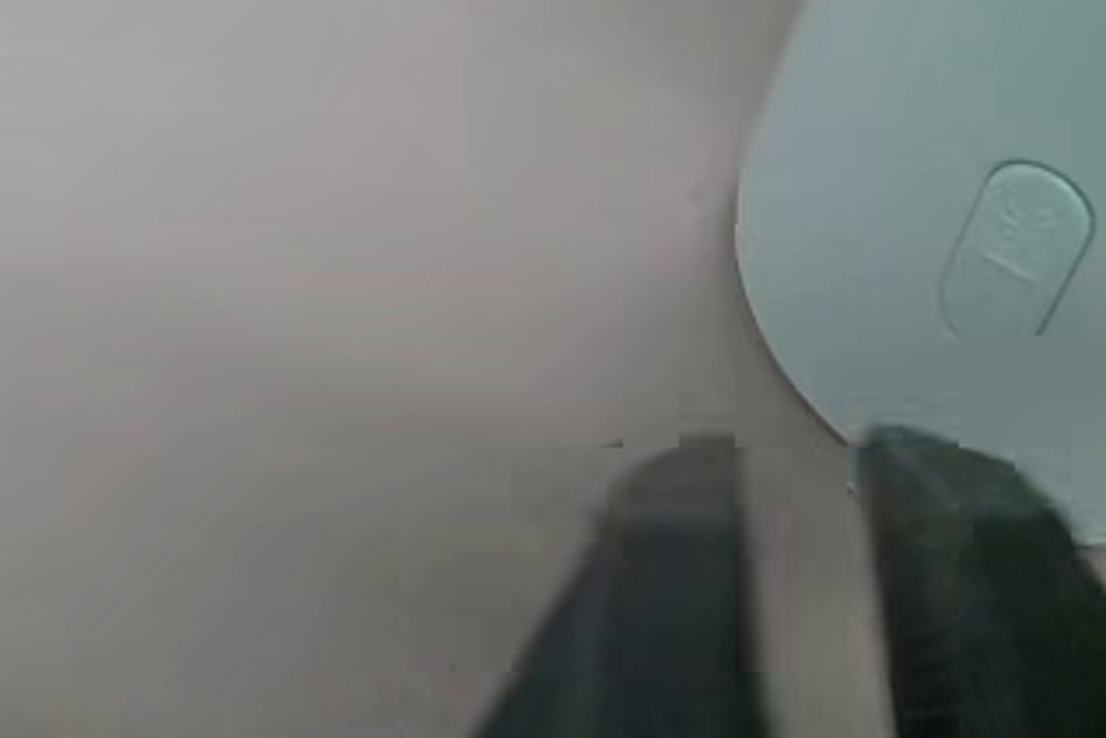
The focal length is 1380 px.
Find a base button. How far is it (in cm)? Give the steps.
Pixel: (1013, 250)
Opposite edges: (960, 232), (1068, 281)
Span in the image = sqrt((1068 - 960)^2 + (281 - 232)^2) = 119 px
Actual span: about 1.0 cm
Distance from the camera = focal length * actual span / span in the image = 1380 * 1.0 / 119 = 11.6 cm
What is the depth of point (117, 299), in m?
0.15
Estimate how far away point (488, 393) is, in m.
0.15
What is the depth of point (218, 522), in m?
0.13
